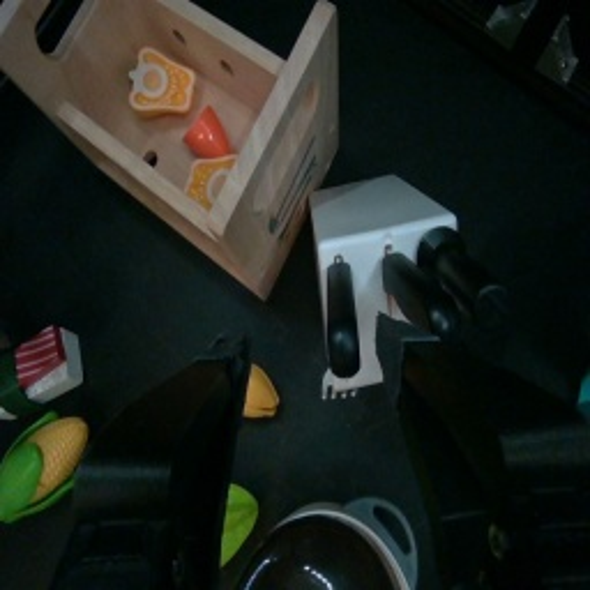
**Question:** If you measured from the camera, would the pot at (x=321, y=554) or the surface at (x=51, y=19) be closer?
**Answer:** pot at (x=321, y=554)

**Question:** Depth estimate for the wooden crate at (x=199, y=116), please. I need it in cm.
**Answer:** 31.3

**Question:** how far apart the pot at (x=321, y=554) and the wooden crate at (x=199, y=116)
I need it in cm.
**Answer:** 27.0

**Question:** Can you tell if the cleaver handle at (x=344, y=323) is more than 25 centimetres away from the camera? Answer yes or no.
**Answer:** no

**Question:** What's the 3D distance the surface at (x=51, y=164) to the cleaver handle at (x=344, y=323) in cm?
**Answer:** 36.7

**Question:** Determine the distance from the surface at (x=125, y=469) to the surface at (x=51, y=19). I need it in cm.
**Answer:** 43.3

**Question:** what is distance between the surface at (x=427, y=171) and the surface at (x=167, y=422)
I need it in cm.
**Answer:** 29.4

